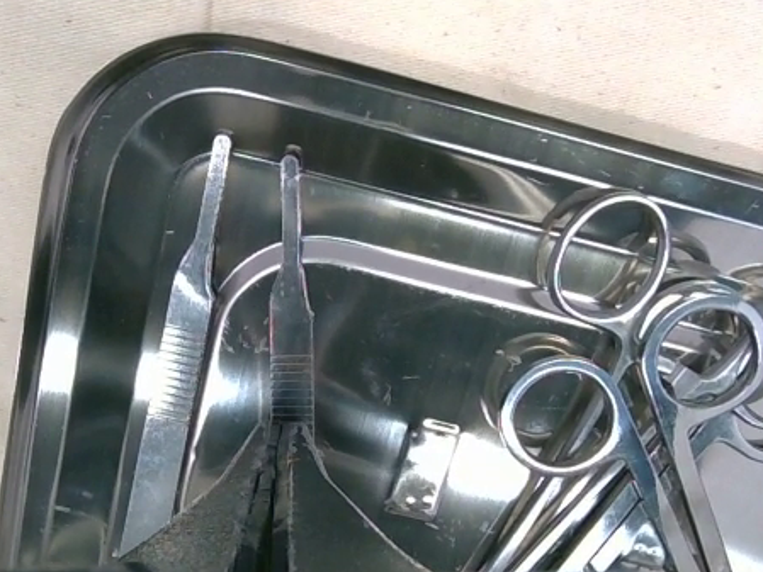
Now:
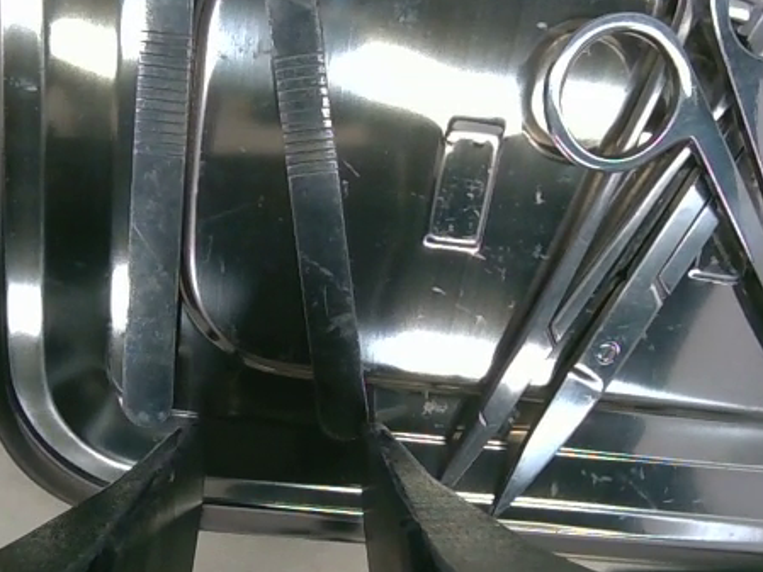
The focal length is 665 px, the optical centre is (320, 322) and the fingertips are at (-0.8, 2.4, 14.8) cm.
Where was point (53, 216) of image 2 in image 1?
[70, 458]
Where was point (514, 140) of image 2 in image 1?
[468, 440]
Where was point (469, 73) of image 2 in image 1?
[435, 384]
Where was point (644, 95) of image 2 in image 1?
[584, 419]
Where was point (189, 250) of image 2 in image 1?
[181, 495]
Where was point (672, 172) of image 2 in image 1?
[604, 482]
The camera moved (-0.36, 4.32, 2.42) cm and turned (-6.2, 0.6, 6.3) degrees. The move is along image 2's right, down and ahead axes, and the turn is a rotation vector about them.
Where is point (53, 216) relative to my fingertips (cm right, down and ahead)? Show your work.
In image 1: (70, 458)
Lens distortion: small
Without the rotation = (70, 458) rotated by (6.2, -0.6, -6.3) degrees = (79, 411)
Disparity in y = 411 - 216 = 195 px
Pixels from centre = 411 - 322 = 89 px
Depth = (focal length * move down - pixels from centre * move ahead) / disparity = (665 * 4.32 - 89 * 2.42) / 195 = (2872.8 - 215.38) / 195 = 2657.42 / 195 = 13.6 cm
Right of the camera = (x - centre x) * depth / focal length = (53 - 320) * 13.6 / 665 = -5.5 cm
Down from the camera = (y - centre y) * depth / focal length = (216 - 322) * 13.6 / 665 = -2.2 cm
Offset = (right, down, depth) - fingertips = (-5.5, -2.2, 13.6) - (-0.8, 2.4, 14.8) = (-4.7, -4.6, -1.2) cm
If I closed now, would that point be between the fingertips? no
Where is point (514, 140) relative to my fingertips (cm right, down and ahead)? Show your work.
In image 1: (468, 440)
Lens distortion: small
Without the rotation = (468, 440) rotated by (6.2, -0.6, -6.3) degrees = (467, 351)
Disparity in y = 351 - 140 = 211 px
Pixels from centre = 351 - 322 = 29 px
Depth = (focal length * move down - pixels from centre * move ahead) / disparity = (665 * 4.32 - 29 * 2.42) / 211 = (2872.8 - 70.18) / 211 = 2802.62 / 211 = 13.3 cm
Right of the camera = (x - centre x) * depth / focal length = (514 - 320) * 13.3 / 665 = 3.9 cm
Down from the camera = (y - centre y) * depth / focal length = (140 - 322) * 13.3 / 665 = -3.6 cm
Offset = (right, down, depth) - fingertips = (3.9, -3.6, 13.3) - (-0.8, 2.4, 14.8) = (4.7, -6.0, -1.5) cm
If I closed now, would that point be between the fingertips? no
